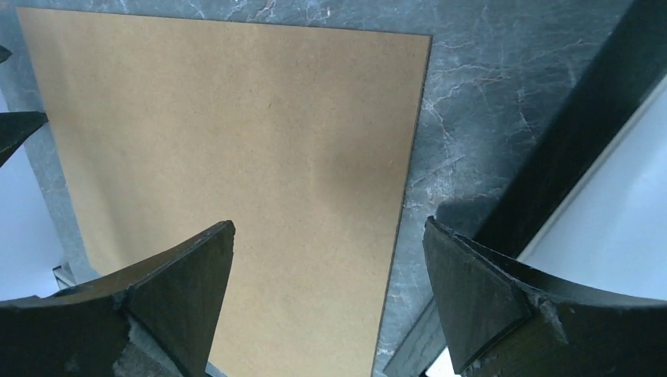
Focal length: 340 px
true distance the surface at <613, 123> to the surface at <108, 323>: 146 mm.
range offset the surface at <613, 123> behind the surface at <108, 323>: 41 mm.
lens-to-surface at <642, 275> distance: 116 mm.
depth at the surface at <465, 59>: 125 mm.
